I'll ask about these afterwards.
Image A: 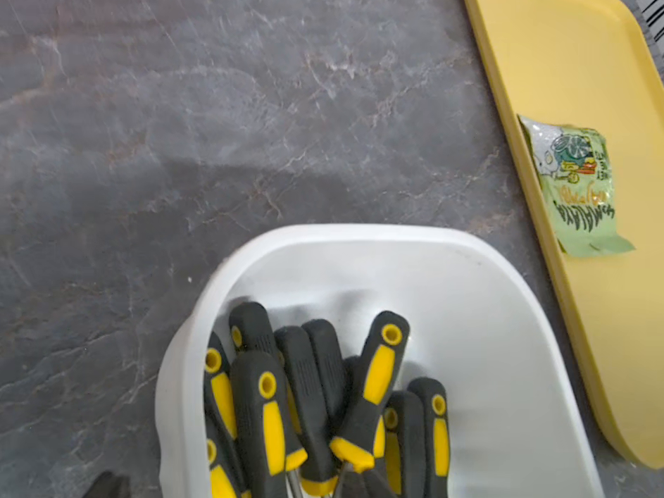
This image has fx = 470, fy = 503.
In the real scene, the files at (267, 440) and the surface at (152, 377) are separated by 4.9 centimetres, point to point.
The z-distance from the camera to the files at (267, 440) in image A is 17.0 centimetres.
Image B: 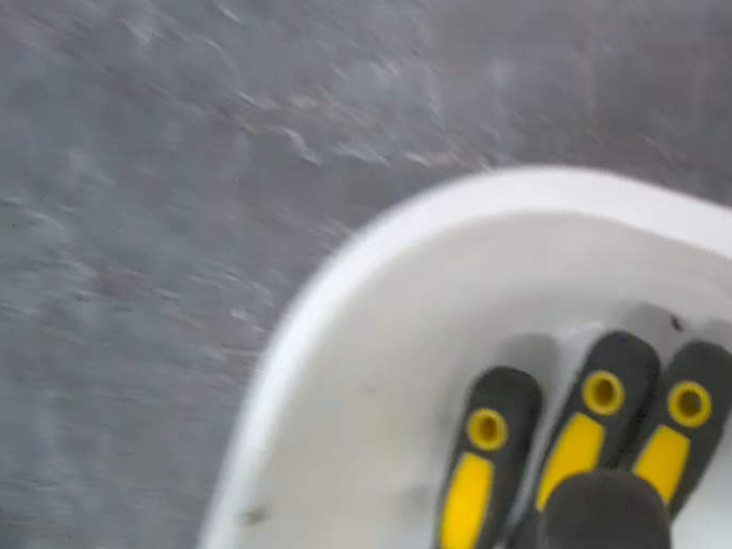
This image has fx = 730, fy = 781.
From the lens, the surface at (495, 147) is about 17.5 centimetres away.
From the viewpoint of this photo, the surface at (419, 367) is 13.6 centimetres away.
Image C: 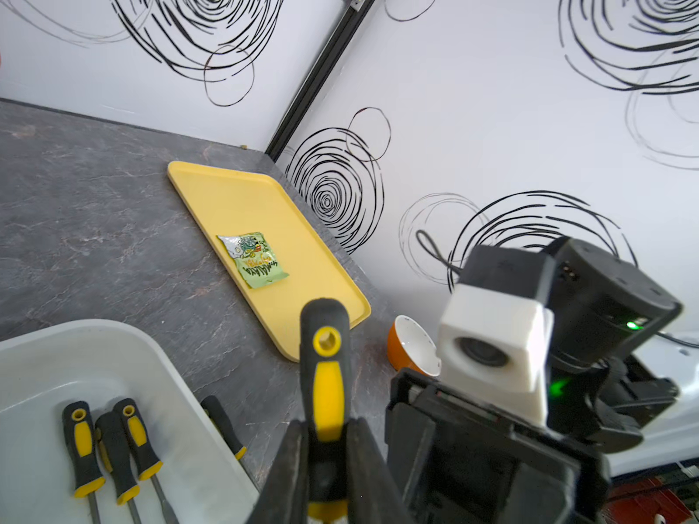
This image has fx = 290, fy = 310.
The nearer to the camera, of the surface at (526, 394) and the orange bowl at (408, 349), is the surface at (526, 394).
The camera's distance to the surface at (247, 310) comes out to 39.8 centimetres.
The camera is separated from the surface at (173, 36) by 47.2 centimetres.
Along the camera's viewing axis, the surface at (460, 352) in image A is 24.0 centimetres out.
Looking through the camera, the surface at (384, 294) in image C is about 77.9 centimetres away.
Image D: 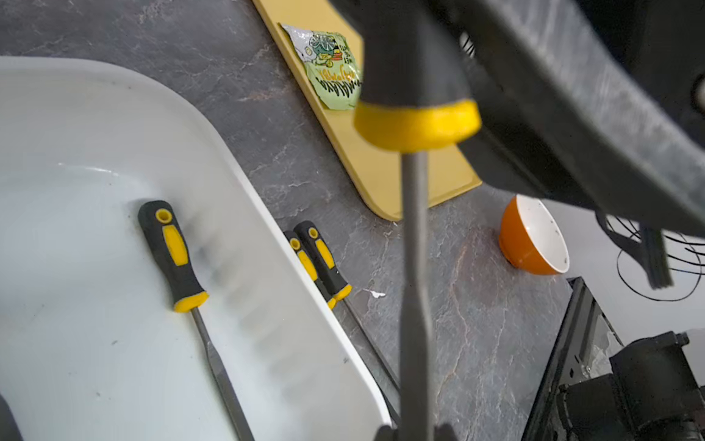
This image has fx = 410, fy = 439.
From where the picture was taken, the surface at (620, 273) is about 64.3 centimetres away.
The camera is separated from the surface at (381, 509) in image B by 14.6 centimetres.
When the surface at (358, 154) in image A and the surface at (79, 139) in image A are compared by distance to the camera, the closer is the surface at (79, 139) in image A.
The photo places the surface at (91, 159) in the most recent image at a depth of 24.4 centimetres.
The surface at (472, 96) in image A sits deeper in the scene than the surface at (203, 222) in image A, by 16.1 centimetres.
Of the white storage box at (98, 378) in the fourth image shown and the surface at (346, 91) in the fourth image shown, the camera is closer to the white storage box at (98, 378) in the fourth image shown.
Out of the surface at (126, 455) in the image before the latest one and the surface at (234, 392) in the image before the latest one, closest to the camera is the surface at (126, 455) in the image before the latest one.
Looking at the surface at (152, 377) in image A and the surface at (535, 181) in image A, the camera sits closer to the surface at (152, 377) in image A.
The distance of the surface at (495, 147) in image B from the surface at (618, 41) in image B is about 3.7 centimetres.
